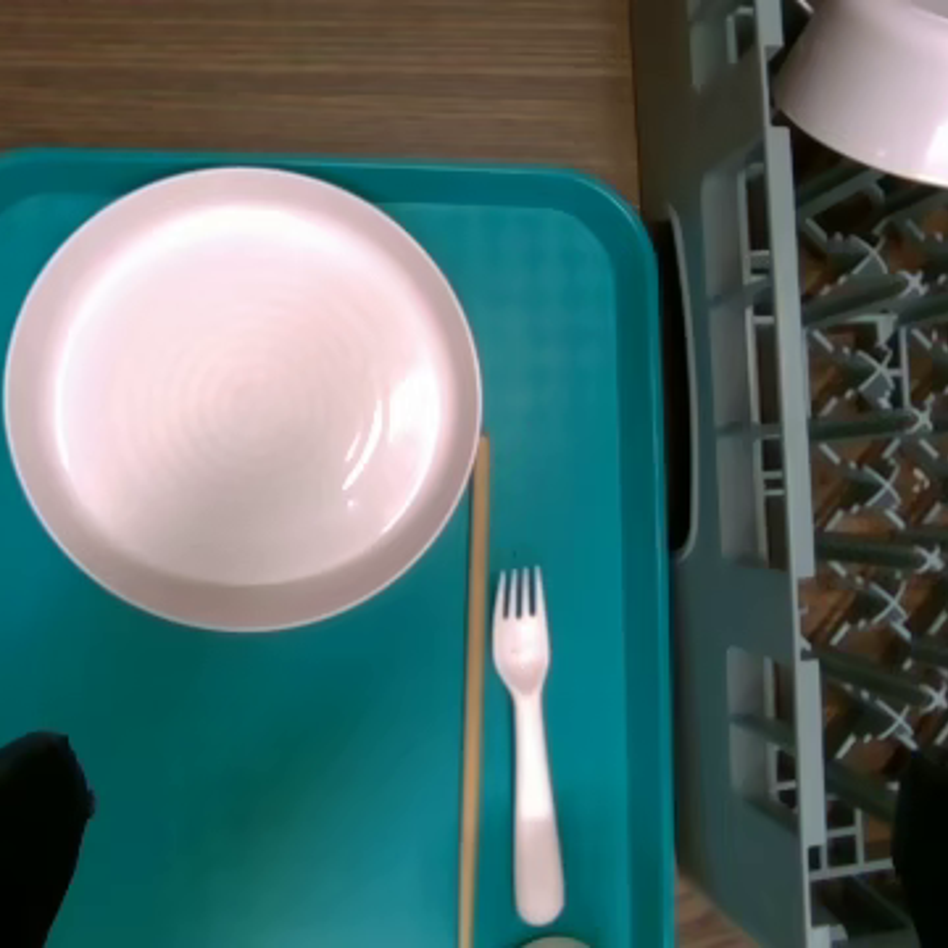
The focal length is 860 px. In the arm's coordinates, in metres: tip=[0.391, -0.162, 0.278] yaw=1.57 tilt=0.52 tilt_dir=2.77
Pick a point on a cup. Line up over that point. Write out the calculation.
Cup: at (938, 88)
Spot straight below the gripper: (357, 574)
Offset right in the image ≈ 0.203 m
Offset up in the image ≈ 0.182 m
Image right, in the arm's axes = (cos(yaw), sin(yaw)) = (cos(1.57), sin(1.57)) = (0.001, 1.000)
Image up, in the arm's axes = (-sin(yaw), cos(yaw)) = (-1.000, 0.001)
Move = offset right · image right + offset up · image up = 0.203 · (0.001, 1.000) + 0.182 · (-1.000, 0.001) = (-0.182, 0.203) m
Target = tip + move = (0.391, -0.162) + (-0.182, 0.203) = (0.209, 0.041) m
Distance to move = √((-0.182)² + 0.203²) = 0.273 m
Already lined up (within 0.02 m)? 0.273 ≥ 0.02, so no
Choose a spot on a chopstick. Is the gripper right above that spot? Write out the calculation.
Chopstick: at (480, 464)
Spot straight below the gripper: (357, 574)
Offset right in the image ≈ 0.053 m
Offset up in the image ≈ 0.046 m
Image right, in the arm's axes = (cos(yaw), sin(yaw)) = (cos(1.57), sin(1.57)) = (0.001, 1.000)
Image up, in the arm's axes = (-sin(yaw), cos(yaw)) = (-1.000, 0.001)
Move = offset right · image right + offset up · image up = 0.053 · (0.001, 1.000) + 0.046 · (-1.000, 0.001) = (-0.046, 0.053) m
Target = tip + move = (0.391, -0.162) + (-0.046, 0.053) = (0.345, -0.109) m
Distance to move = √((-0.046)² + 0.053²) = 0.070 m
Lined up (within 0.02 m)? 0.070 ≥ 0.02, so no
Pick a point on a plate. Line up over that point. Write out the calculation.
Plate: at (246, 398)
Spot straight below the gripper: (357, 574)
Offset right in the image ≈ -0.047 m
Offset up in the image ≈ 0.072 m
Image right, in the arm's axes = (cos(yaw), sin(yaw)) = (cos(1.57), sin(1.57)) = (0.001, 1.000)
Image up, in the arm's axes = (-sin(yaw), cos(yaw)) = (-1.000, 0.001)
Move = offset right · image right + offset up · image up = -0.047 · (0.001, 1.000) + 0.072 · (-1.000, 0.001) = (-0.072, -0.047) m
Target = tip + move = (0.391, -0.162) + (-0.072, -0.047) = (0.319, -0.209) m
Distance to move = √((-0.072)² + (-0.047)²) = 0.086 m
Already lined up (within 0.02 m)? 0.086 ≥ 0.02, so no
